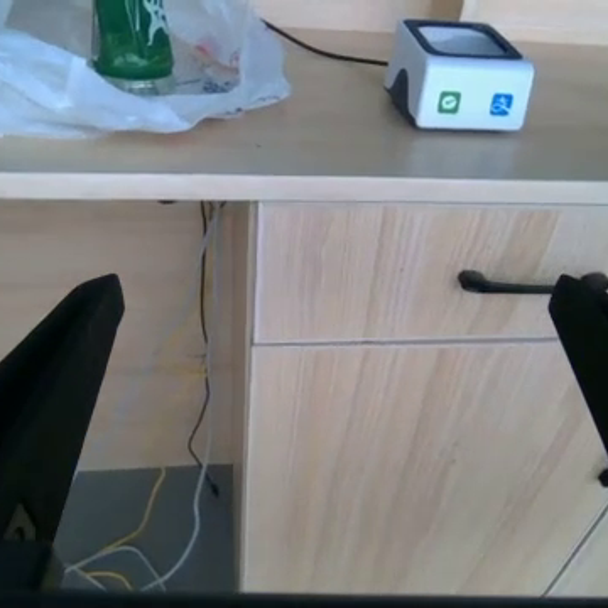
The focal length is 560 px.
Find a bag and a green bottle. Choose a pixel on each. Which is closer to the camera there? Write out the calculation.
Bag: at (14, 83), depth ≈ 33.8 cm
Green bottle: at (134, 48), depth ≈ 45.2 cm
Depths: 33.8 < 45.2
Closer: bag
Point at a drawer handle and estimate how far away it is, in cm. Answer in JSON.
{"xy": [475, 281], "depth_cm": 44.3}
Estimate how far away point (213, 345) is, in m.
1.015
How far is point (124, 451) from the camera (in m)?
1.192
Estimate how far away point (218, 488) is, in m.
1.176
